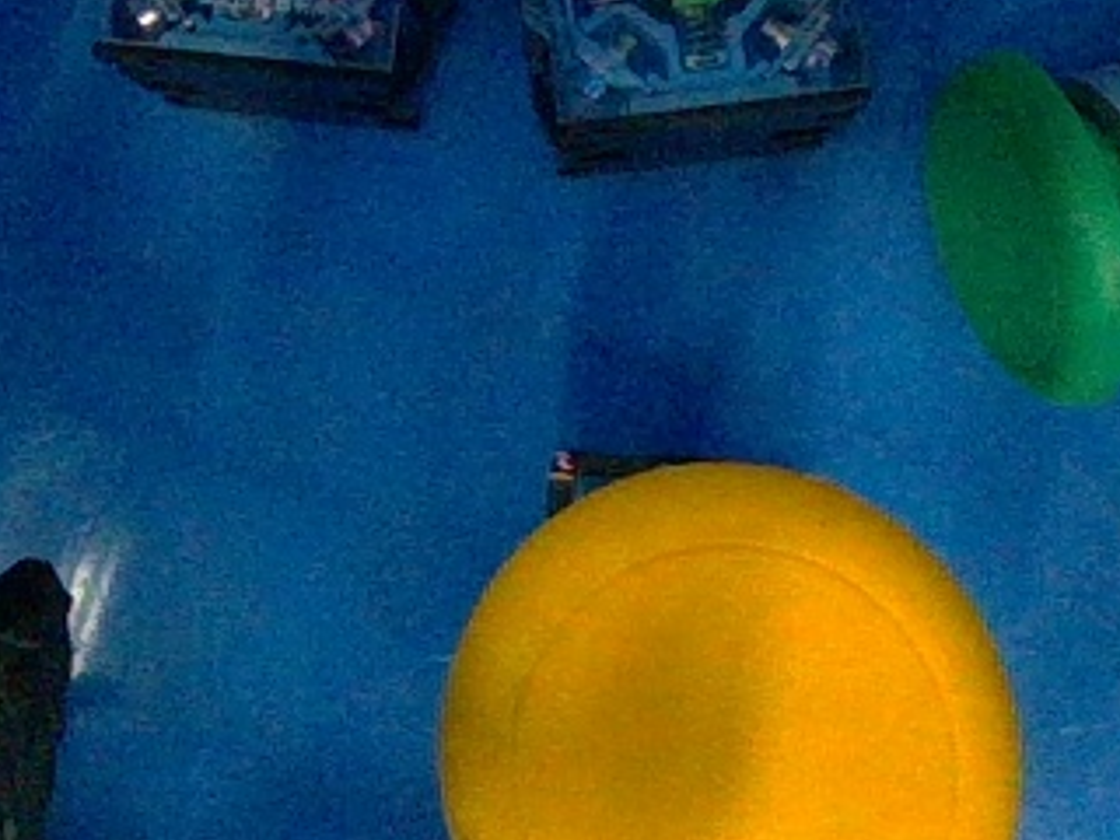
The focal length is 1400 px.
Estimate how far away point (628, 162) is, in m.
0.159
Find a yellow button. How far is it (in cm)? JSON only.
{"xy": [733, 754], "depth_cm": 8.8}
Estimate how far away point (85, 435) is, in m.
0.169
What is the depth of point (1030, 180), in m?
0.137
